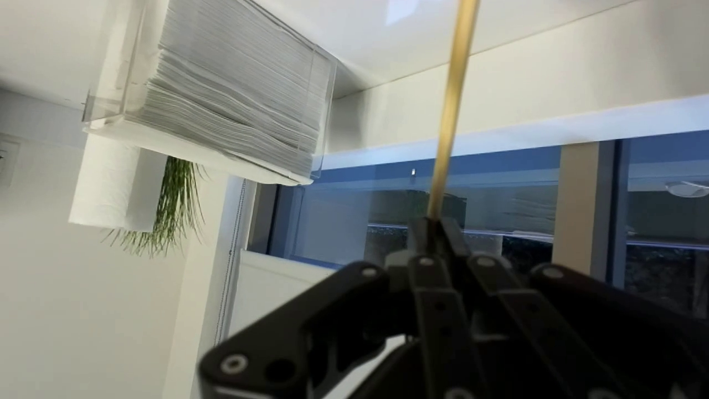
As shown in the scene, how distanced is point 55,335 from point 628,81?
4.393 ft

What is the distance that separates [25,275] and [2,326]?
130 mm

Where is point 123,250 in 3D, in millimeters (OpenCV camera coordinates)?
(-670, 142, 1164)

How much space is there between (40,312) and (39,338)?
0.220 feet

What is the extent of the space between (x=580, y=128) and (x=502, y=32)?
0.137 m

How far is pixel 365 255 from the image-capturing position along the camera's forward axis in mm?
1167

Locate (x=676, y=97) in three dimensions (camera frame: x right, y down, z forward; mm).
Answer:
(273, -89, 349)

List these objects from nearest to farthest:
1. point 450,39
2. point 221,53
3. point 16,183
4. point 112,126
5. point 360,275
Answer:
point 360,275, point 112,126, point 221,53, point 450,39, point 16,183

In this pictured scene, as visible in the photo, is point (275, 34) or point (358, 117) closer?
point (275, 34)

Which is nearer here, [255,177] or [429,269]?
[429,269]

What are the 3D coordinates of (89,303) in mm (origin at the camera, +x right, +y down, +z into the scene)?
(-735, 281, 1116)

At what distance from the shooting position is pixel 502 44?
0.484m

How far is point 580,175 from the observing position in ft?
1.653

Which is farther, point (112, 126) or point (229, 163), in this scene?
point (229, 163)

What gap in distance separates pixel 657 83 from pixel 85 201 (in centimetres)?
66.1

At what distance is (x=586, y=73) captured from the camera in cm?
40.9

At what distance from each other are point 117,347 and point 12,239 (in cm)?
39.5

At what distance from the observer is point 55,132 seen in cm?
106.0

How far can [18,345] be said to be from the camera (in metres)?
1.024

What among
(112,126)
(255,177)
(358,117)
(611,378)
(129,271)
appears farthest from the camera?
(129,271)

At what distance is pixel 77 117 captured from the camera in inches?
42.99

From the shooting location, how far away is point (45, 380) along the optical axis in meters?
1.061

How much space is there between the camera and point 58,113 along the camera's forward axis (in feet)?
3.491
